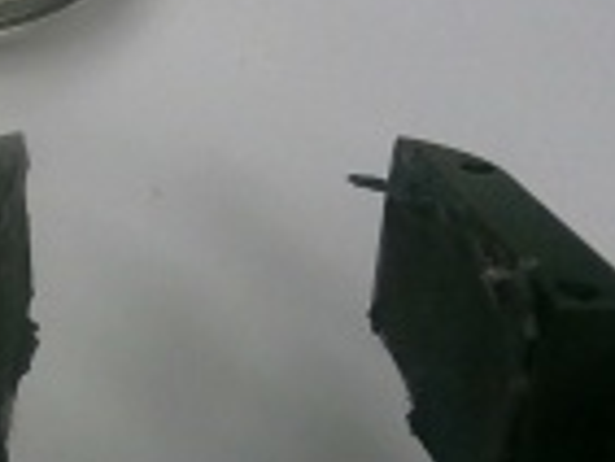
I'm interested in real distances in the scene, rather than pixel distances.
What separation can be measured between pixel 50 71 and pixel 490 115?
0.09 meters

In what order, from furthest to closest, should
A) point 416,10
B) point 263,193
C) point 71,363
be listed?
1. point 416,10
2. point 263,193
3. point 71,363

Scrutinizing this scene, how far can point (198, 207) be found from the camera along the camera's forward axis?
0.625 feet

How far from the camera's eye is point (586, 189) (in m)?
0.20

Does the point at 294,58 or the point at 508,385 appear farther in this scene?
the point at 294,58

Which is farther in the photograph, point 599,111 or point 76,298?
point 599,111

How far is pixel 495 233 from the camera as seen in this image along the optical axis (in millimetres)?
86

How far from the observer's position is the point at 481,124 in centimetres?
20.7

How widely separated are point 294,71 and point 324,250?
0.141 ft

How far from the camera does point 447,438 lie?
91 millimetres

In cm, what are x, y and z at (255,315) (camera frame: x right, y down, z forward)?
(-1.0, 1.6, 18.2)

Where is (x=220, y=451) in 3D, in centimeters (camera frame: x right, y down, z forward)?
(-1.6, 3.9, 17.0)

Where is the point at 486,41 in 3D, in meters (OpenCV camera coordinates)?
(0.038, -0.042, 0.217)

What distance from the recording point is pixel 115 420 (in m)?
0.17

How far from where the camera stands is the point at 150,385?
173mm

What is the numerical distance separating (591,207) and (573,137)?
1.6 centimetres

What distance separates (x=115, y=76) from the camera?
203mm

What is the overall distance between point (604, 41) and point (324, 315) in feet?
0.30

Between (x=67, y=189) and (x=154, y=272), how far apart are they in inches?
1.01

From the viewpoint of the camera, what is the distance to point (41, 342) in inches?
6.85

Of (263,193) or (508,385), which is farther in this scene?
(263,193)

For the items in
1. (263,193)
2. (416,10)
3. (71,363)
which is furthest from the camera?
(416,10)
